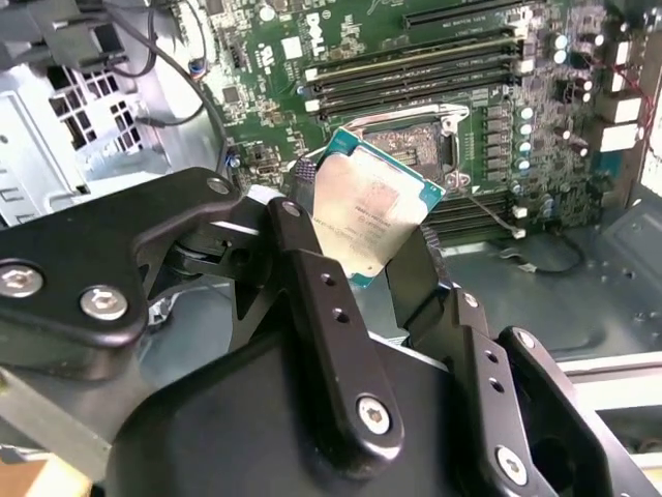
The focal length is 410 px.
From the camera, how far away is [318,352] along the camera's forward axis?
6.9cm

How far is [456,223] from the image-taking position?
0.354 m

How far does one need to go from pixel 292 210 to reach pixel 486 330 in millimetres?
61

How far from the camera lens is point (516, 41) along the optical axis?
0.272 meters

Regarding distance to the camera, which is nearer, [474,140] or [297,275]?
[297,275]

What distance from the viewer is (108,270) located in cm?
6.7

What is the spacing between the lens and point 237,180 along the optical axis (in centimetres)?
34.0

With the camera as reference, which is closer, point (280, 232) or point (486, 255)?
point (280, 232)

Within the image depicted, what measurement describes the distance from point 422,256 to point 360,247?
2.5 cm

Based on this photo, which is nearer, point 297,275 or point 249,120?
point 297,275

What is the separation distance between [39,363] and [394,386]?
59 millimetres

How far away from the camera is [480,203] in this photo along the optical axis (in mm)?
344

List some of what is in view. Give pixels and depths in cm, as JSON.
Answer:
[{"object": "cpu", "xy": [368, 223], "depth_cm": 14.9}]

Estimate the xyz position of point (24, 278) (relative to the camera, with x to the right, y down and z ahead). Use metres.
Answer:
(-0.044, 0.005, 0.058)

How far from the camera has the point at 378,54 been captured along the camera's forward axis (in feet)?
0.939

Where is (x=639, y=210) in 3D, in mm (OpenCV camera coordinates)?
(219, -25, 286)

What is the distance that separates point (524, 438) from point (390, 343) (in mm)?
31

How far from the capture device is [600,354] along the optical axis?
0.793 ft
